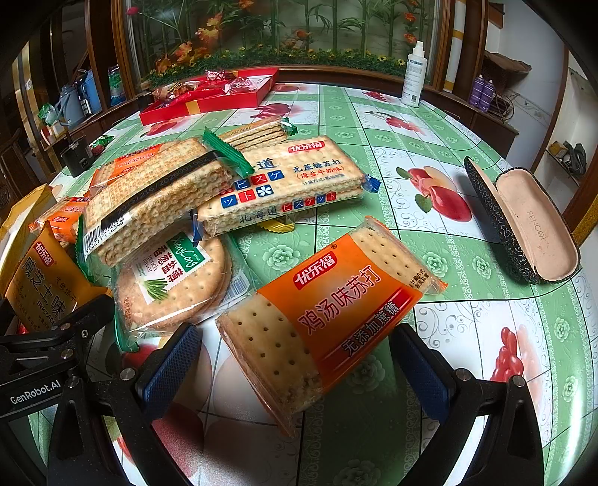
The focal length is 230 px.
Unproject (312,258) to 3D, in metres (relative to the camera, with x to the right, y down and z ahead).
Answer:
(0.009, 0.000, 0.118)

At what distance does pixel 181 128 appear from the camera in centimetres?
29.7

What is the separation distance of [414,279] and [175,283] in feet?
0.416

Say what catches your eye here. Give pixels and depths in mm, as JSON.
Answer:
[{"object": "red tray", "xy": [224, 99], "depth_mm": 321}]

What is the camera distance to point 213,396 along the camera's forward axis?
0.094 meters

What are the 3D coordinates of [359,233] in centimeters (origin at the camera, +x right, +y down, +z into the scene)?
(3.7, -1.4, 12.8)

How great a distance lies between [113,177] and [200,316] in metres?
0.191

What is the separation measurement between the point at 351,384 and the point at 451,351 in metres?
0.064

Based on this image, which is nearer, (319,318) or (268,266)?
(319,318)

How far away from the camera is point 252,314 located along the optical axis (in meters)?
0.101

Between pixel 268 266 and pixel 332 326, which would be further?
pixel 268 266

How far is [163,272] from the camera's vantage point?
11.4cm

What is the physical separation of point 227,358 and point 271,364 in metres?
0.032

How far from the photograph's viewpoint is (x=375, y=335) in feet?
0.306

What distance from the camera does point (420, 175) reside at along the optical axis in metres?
0.206

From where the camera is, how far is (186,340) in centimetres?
9.4

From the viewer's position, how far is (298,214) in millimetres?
166
